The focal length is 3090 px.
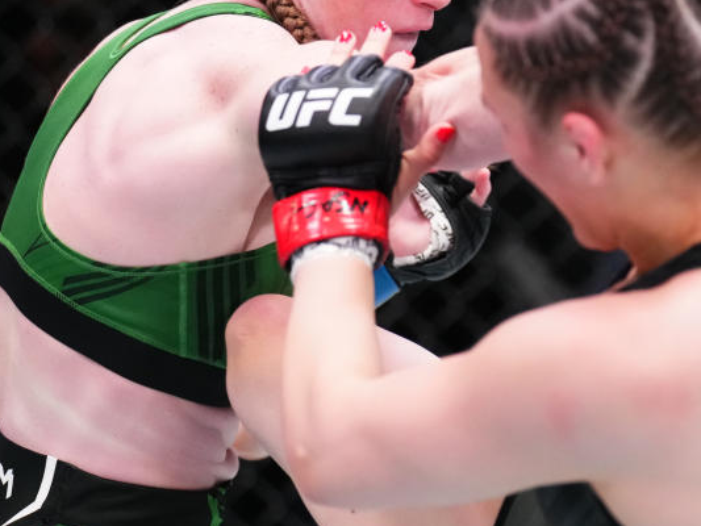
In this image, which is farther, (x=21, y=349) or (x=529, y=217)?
(x=529, y=217)

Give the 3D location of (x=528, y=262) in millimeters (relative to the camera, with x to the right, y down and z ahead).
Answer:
(336, -1, 5844)

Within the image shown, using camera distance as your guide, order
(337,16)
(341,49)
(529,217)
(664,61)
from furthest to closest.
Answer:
1. (529,217)
2. (337,16)
3. (341,49)
4. (664,61)

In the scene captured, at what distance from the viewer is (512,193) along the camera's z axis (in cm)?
602

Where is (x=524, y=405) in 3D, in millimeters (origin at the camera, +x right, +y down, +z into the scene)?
(117, 96, 2085)

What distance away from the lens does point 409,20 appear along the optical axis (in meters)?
3.22

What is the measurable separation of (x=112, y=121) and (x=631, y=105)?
82cm

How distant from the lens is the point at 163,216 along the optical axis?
9.17 feet

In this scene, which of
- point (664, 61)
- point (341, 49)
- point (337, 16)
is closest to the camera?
point (664, 61)

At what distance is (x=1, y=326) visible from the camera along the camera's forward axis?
3092mm

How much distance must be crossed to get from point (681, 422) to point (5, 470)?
110 cm

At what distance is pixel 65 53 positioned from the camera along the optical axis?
5.78 meters

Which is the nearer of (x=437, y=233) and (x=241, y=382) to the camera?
(x=241, y=382)

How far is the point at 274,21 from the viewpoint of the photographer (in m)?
2.97

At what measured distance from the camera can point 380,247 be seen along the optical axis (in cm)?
241

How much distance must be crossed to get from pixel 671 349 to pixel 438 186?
1.23 metres

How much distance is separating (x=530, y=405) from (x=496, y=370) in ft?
0.11

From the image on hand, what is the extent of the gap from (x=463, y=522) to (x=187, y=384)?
29cm

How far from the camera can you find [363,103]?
7.89 feet

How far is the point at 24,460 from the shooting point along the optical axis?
2999mm

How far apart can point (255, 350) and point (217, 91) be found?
233 mm

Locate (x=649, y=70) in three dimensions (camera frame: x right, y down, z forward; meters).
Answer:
(0.21, -0.13, 2.13)

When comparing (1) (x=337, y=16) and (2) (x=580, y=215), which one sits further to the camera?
(1) (x=337, y=16)
